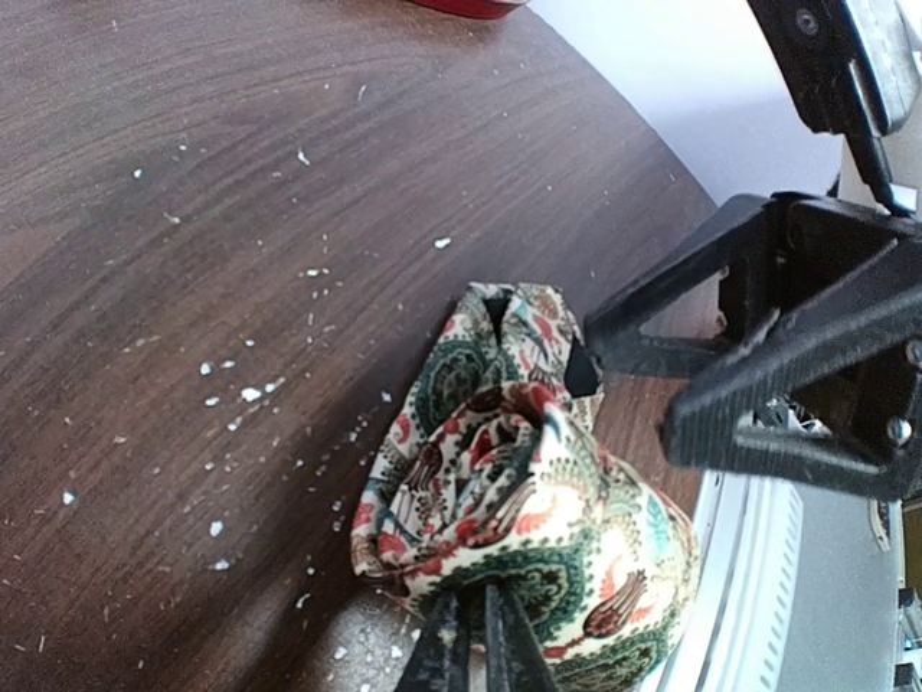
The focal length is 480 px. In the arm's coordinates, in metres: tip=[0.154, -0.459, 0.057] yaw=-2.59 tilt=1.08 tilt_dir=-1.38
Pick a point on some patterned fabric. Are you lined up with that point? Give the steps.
Patterned fabric: at (494, 483)
Spot straight below the gripper: (479, 607)
Gap right in the image ~ -0.007 m (measured in the arm's xy plane; from this camera angle, the point appears right of the landing spot)
Gap up in the image ~ 0.023 m
Image right, in the arm's axes = (cos(yaw), sin(yaw)) = (cos(-2.59), sin(-2.59)) = (-0.852, -0.524)
Image up, in the arm's axes = (-sin(yaw), cos(yaw)) = (0.524, -0.852)
Move = gap right * image right + gap up * image up = -0.007 * (-0.852, -0.524) + 0.023 * (0.524, -0.852) = (0.018, -0.016) m
New position = tip + move = (0.154, -0.459) + (0.018, -0.016) = (0.172, -0.475) m
Length of the move = sqrt(0.018**2 + (-0.016)**2) = 0.024 m
Lined up (within 0.02 m)? 0.024 >= 0.02, so no
